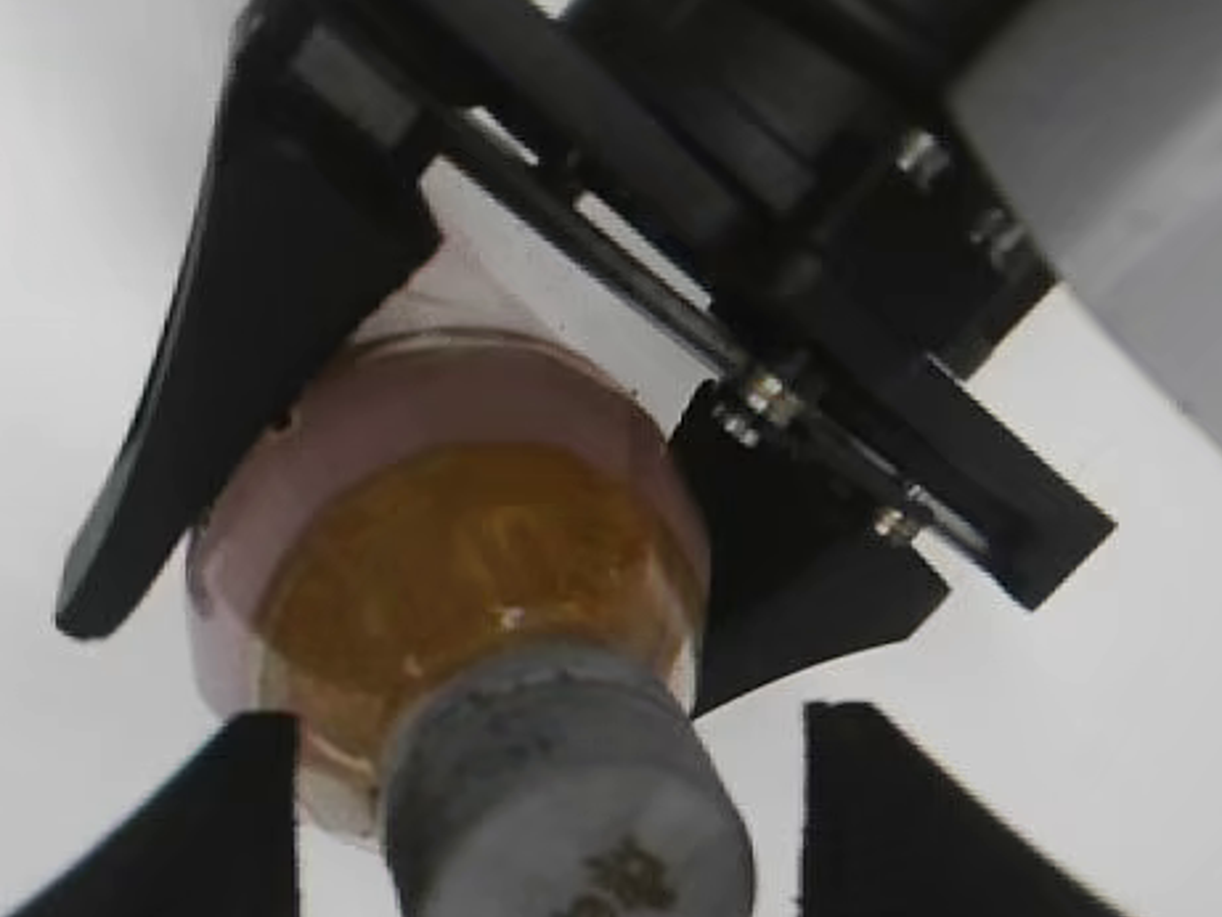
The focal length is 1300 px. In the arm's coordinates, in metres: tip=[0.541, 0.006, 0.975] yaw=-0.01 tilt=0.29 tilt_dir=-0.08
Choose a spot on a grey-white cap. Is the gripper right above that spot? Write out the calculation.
Grey-white cap: pixel (568, 846)
Going straight down, the gripper lands at: (561, 814)
Gap right in the picture ≈ -0.006 m
Gap up in the picture ≈ 0.013 m (measured in the arm's xy plane; from this camera angle, the point appears below the landing spot)
Picture right, in the arm's axes = (cos(yaw), sin(yaw)) = (cos(-0.01), sin(-0.01)) = (1.000, -0.010)
Picture up, in the arm's axes = (-sin(yaw), cos(yaw)) = (0.010, 1.000)
Move = gap right × picture right + gap up × picture up = -0.006 × (1.000, -0.010) + 0.013 × (0.010, 1.000) = (-0.006, 0.013) m
Target = tip + move = (0.541, 0.006) + (-0.006, 0.013) = (0.535, 0.019) m
Distance to move = √((-0.006)² + 0.013²) = 0.014 m
Lined up (within 0.02 m)? 0.014 < 0.02, so yes
